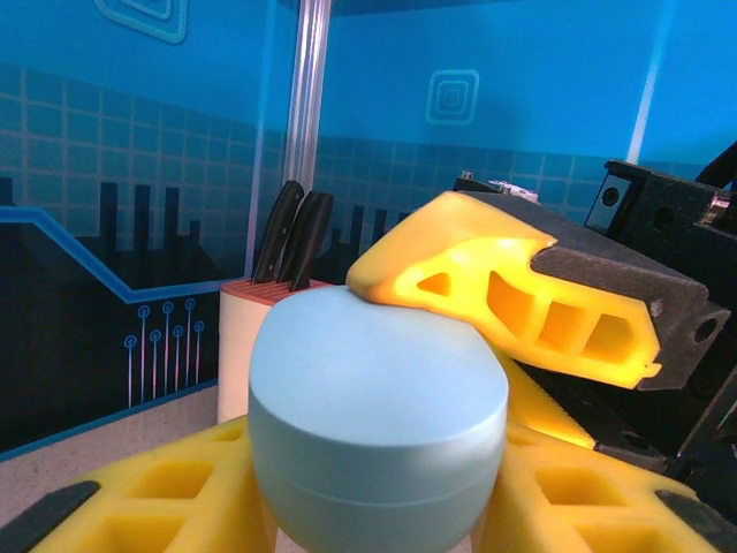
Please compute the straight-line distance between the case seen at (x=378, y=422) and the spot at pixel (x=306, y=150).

Close to 75.4cm.

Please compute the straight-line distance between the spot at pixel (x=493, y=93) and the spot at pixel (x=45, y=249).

Close to 58.7cm.

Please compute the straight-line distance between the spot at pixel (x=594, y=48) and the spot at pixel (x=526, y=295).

Close to 59.5cm.

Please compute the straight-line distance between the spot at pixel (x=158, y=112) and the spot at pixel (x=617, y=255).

Close to 61.3cm.

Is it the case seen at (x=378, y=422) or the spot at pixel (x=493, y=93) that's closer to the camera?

The case seen at (x=378, y=422), I think.

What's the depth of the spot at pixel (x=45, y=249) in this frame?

About 49.4cm from the camera.

